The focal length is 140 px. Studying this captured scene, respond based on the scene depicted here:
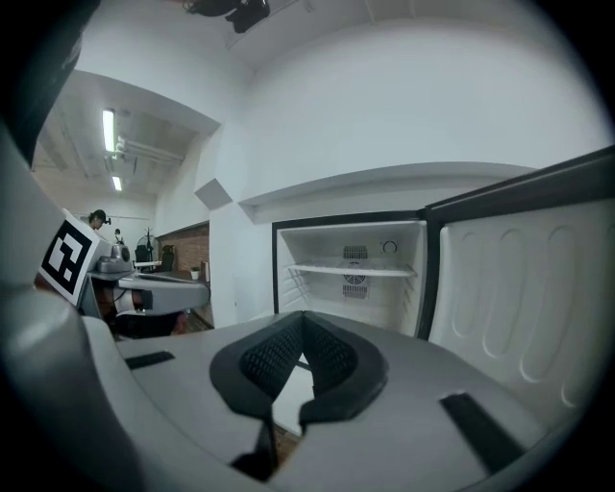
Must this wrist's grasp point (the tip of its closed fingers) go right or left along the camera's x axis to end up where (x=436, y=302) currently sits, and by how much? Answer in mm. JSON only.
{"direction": "right", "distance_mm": 214}

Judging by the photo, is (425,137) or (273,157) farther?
(273,157)

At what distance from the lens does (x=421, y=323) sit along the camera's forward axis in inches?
8.38

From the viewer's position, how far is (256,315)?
1062 mm

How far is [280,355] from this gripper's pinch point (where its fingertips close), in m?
0.037

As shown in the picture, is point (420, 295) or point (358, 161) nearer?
point (420, 295)

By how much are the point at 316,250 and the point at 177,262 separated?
10.664ft

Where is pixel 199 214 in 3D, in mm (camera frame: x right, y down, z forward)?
(-1245, -320, 1437)

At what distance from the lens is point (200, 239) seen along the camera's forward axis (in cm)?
170.8

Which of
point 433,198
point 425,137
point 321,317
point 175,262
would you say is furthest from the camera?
point 175,262

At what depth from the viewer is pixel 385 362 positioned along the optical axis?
0.147ft

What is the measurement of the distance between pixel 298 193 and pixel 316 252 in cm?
42.4

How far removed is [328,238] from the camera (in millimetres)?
570

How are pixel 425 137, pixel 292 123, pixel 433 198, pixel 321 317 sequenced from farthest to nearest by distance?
pixel 292 123 > pixel 433 198 > pixel 425 137 > pixel 321 317

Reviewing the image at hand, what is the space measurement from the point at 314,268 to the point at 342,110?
2.565 feet

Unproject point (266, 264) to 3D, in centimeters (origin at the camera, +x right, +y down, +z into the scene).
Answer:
(-29.3, 16.0, 101.6)

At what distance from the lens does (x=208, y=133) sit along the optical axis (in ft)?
3.116

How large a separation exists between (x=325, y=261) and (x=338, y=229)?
242 millimetres

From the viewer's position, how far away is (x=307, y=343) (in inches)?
3.69

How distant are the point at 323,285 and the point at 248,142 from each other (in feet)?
3.601

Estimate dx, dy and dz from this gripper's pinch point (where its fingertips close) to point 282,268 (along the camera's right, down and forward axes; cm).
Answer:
(-6.8, 2.7, 33.2)

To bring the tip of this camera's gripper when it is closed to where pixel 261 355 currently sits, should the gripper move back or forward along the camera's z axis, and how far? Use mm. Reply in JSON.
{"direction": "back", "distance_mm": 45}

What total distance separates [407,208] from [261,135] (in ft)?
3.304

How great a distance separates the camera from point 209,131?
3.054 ft

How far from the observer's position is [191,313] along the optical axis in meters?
1.922

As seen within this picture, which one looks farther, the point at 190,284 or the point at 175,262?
the point at 175,262

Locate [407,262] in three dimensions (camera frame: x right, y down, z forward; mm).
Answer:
(295, 60, 374)
